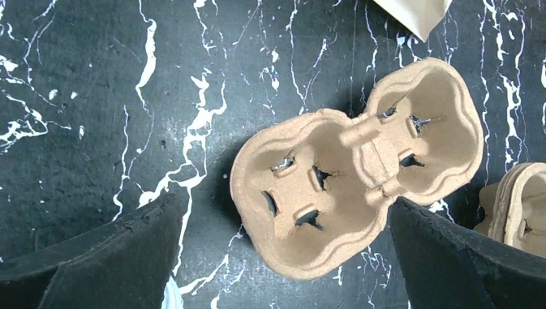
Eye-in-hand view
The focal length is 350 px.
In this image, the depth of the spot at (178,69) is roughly 10.0 in.
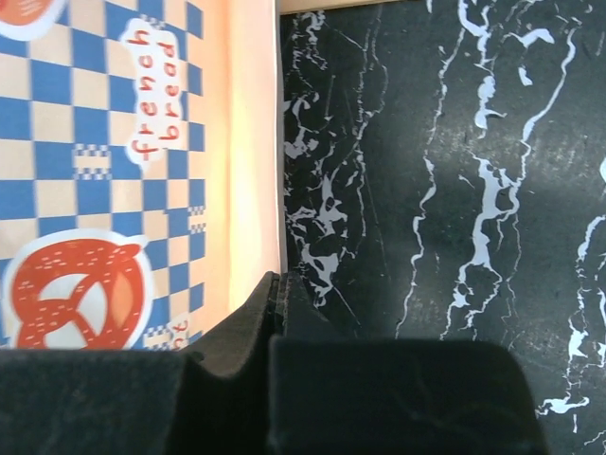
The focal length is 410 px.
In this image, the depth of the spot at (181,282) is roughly 7.2 in.
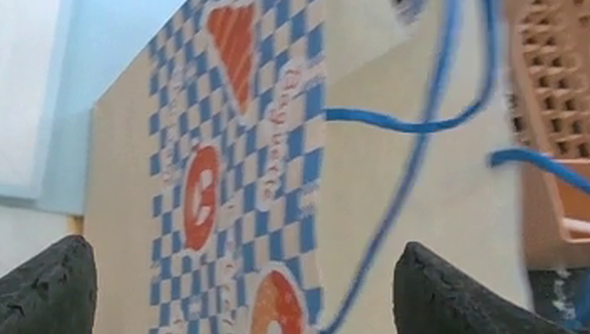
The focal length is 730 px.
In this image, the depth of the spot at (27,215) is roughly 18.4 in.
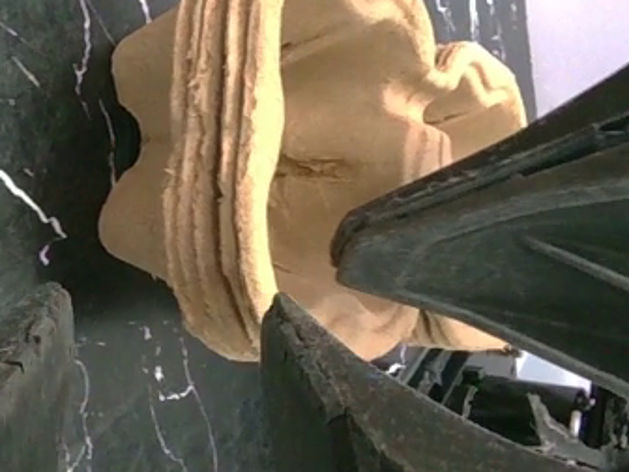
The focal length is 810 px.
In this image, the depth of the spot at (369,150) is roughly 8.5 in.
